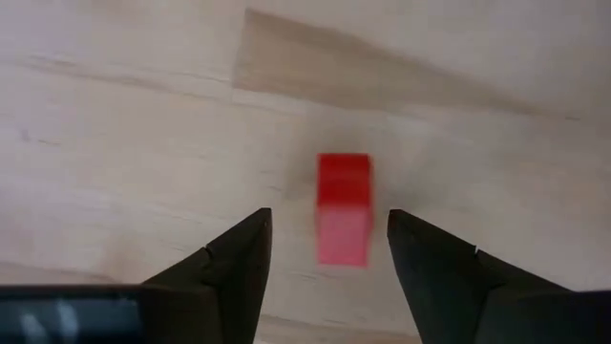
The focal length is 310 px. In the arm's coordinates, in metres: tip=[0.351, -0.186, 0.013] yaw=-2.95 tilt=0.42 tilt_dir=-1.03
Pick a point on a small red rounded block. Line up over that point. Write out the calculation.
Small red rounded block: at (345, 213)
Where the gripper would land: (336, 228)
Error right in the picture ≈ 0.003 m
Error up in the picture ≈ 0.006 m
Picture right, in the arm's axes = (cos(yaw), sin(yaw)) = (cos(-2.95), sin(-2.95)) = (-0.982, -0.190)
Picture up, in the arm's axes = (-sin(yaw), cos(yaw)) = (0.190, -0.982)
Move = error right × picture right + error up × picture up = 0.003 × (-0.982, -0.190) + 0.006 × (0.190, -0.982) = (-0.002, -0.006) m
Target = tip + move = (0.351, -0.186) + (-0.002, -0.006) = (0.349, -0.192) m
Distance to move = √((-0.002)² + (-0.006)²) = 0.006 m
Lined up already (within 0.02 m)? 0.006 < 0.02, so yes
